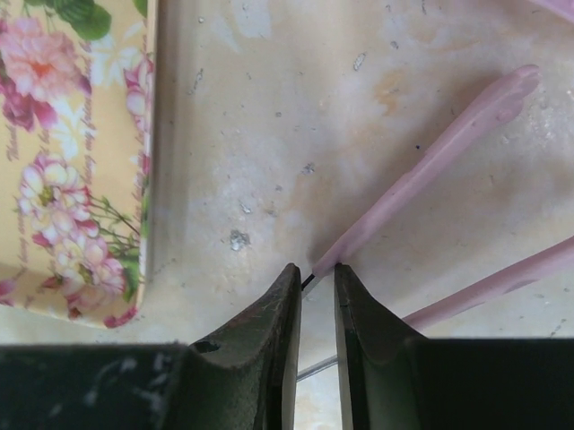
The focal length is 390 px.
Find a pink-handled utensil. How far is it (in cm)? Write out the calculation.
Pixel: (496, 107)
Opposite edges: (331, 247), (538, 70)
Size in the image = sqrt((538 - 331)^2 + (247 - 70)^2) = 272 px
Physical size: about 9.6 cm
Depth = focal length * physical size / size in the image = 390 * 9.6 / 272 = 13.8 cm
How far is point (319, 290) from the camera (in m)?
0.164
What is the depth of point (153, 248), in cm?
17.0
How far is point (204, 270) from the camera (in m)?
0.170
